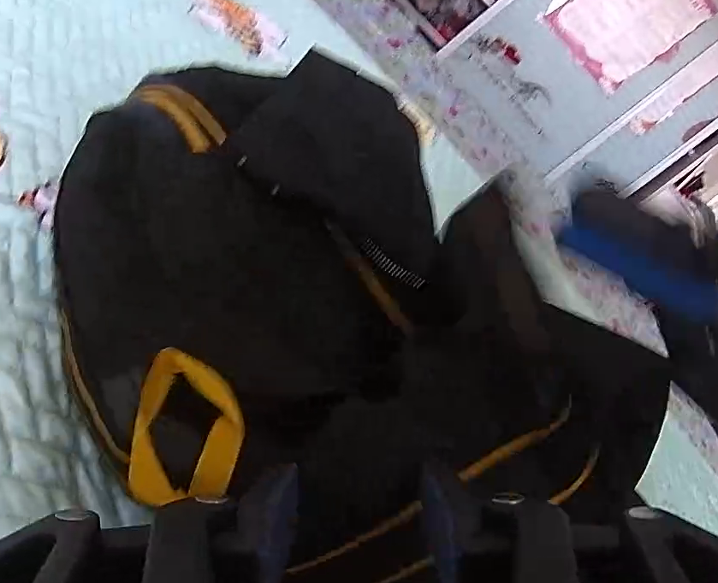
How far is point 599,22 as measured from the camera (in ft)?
7.339

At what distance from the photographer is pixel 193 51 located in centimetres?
49.0

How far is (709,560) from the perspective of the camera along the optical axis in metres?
0.074

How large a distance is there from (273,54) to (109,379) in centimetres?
52.7

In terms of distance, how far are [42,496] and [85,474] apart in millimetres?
22

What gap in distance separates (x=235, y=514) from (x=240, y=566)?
12 mm

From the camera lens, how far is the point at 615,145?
8.009ft

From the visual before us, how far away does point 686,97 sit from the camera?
7.501 ft

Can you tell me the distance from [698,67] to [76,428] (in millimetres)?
2696

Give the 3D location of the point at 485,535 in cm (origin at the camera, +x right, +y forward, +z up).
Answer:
(2.0, 9.5, -3.9)

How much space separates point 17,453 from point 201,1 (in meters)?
0.531

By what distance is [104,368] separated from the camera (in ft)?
0.623

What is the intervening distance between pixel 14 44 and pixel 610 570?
38.1 cm

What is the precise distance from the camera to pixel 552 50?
2328 mm

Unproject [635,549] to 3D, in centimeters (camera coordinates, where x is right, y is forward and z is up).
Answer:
(4.0, 7.9, -3.7)

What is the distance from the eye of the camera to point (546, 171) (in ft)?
8.328

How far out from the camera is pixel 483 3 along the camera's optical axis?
2.362m

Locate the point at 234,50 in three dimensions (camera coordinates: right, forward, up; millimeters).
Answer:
(-118, 561, 229)
